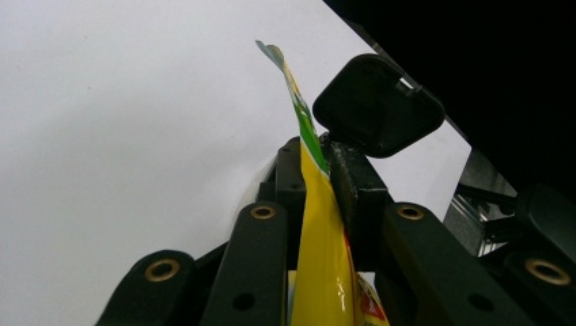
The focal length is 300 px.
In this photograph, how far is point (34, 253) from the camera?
0.669 ft

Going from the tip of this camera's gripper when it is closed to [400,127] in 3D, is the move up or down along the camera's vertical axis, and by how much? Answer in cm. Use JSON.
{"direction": "up", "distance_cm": 3.1}

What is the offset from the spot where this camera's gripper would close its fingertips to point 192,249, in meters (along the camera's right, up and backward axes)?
(-0.089, -0.066, -0.132)

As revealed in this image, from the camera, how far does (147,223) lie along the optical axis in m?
0.238

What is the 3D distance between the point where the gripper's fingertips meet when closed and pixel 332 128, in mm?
121

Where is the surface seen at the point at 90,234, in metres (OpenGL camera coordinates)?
(-0.148, -0.054, -0.220)

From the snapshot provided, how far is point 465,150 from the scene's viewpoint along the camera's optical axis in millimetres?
436

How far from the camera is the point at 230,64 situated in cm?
32.5

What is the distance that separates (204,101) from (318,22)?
217 millimetres

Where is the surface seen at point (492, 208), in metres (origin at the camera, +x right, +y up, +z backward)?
(1.028, -0.230, -1.456)

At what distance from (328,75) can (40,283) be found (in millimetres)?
346

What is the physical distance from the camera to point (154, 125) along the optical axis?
0.268 metres

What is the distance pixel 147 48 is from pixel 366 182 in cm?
29.0

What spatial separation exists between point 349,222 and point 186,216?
0.200 m

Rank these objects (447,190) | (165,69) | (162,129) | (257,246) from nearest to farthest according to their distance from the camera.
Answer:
(257,246)
(162,129)
(165,69)
(447,190)

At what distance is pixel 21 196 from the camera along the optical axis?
212 mm

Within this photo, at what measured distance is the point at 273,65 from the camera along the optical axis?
350 millimetres

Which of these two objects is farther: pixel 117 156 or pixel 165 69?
pixel 165 69

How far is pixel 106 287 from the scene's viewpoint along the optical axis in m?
0.213

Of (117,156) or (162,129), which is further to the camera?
(162,129)

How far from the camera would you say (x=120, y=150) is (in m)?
0.249

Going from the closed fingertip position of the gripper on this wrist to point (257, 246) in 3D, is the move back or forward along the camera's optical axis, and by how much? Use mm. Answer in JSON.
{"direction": "back", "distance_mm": 48}

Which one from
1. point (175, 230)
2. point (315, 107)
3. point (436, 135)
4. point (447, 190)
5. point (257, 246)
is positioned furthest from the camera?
point (436, 135)

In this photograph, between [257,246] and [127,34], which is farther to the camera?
[127,34]

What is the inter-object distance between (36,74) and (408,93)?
293 millimetres

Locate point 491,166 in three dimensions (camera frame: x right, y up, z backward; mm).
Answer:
(1042, -20, -1486)

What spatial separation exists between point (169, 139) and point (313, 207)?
0.714 feet
